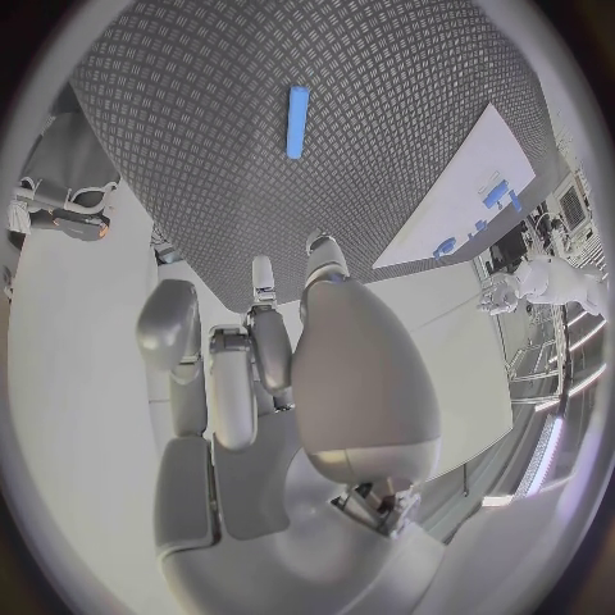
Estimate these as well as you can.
**Question:** does the spot at pixel x=431, y=203 sit further than 50 cm away from the lens
Answer in JSON.
**Answer:** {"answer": false}

**Question:** Depth of the spot at pixel x=442, y=335 from the viewer? [centimetres] Answer in JSON.
**Answer:** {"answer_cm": 100.1}

**Question:** Let me know the depth of the spot at pixel x=355, y=127. [centimetres] Answer in JSON.
**Answer:** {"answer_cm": 12.9}

**Question:** Is the spot at pixel x=376, y=183 at less than 15 cm from the camera? Answer in JSON.
**Answer:** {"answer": false}

**Question:** Find the distance between the spot at pixel x=199, y=141 and the camera. [centimetres] Answer in JSON.
**Answer:** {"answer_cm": 10.5}

**Question:** How far is it from the spot at pixel x=442, y=335 over to the spot at pixel x=204, y=165? [centimetres] Answer in JSON.
**Answer:** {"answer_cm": 143.9}

**Question:** The spot at pixel x=355, y=127 is how far from the spot at pixel x=431, y=203? [centimetres] Answer in JSON.
**Answer:** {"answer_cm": 20.9}

**Question:** Is it the case that the spot at pixel x=363, y=155 is closer to the camera than the spot at pixel x=204, y=165? Answer in JSON.
**Answer:** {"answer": false}

